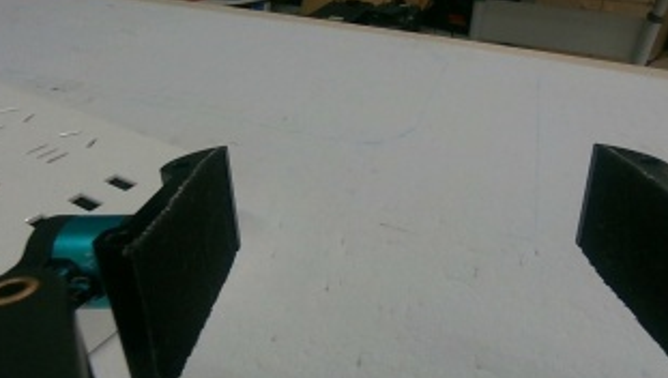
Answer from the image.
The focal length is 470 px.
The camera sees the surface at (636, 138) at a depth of 27.2 cm.
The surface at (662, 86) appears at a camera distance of 34.3 cm.
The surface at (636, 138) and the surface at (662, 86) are 11.1 cm apart.
